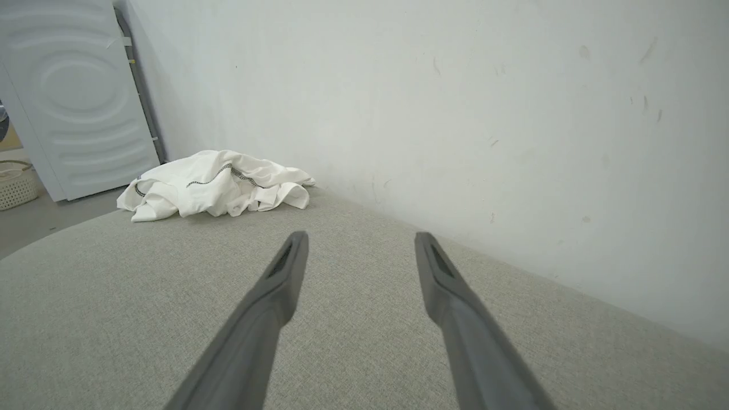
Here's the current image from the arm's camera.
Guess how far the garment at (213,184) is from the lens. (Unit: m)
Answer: approx. 0.404 meters
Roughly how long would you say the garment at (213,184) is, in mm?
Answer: approx. 299 millimeters
